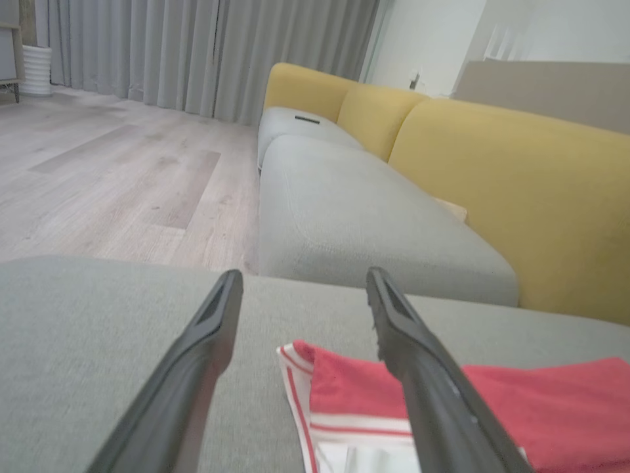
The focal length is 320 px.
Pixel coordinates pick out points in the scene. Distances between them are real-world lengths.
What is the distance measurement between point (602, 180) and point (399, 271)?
0.460 m

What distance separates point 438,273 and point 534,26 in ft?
5.582

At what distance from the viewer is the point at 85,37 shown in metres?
2.934

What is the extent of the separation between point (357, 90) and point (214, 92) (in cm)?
169.3

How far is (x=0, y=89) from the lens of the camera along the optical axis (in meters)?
2.321

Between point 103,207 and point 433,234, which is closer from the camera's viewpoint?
point 433,234

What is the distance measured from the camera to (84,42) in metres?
2.948

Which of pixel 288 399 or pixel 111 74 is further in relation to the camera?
pixel 111 74

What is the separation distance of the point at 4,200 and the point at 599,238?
1715mm

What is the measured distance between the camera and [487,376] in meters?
0.286

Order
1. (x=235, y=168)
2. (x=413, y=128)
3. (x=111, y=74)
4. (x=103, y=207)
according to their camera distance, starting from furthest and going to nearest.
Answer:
1. (x=111, y=74)
2. (x=235, y=168)
3. (x=413, y=128)
4. (x=103, y=207)

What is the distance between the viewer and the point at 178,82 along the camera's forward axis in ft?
10.591

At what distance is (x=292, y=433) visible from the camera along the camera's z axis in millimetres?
219

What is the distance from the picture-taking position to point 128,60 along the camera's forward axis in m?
3.085

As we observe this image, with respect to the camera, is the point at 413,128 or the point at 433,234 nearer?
the point at 433,234

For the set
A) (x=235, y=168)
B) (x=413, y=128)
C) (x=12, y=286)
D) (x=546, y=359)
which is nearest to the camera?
(x=12, y=286)

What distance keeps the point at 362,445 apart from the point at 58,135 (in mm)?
2272

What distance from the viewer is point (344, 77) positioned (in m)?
3.471

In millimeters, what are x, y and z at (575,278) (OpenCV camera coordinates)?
(554, 90, 683)

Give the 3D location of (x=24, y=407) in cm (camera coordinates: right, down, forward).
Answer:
(-19.2, 11.3, 19.1)

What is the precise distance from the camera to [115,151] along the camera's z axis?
1.755m

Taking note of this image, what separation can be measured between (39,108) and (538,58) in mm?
3102

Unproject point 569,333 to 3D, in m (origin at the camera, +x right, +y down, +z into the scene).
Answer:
(0.372, 0.141, 0.464)
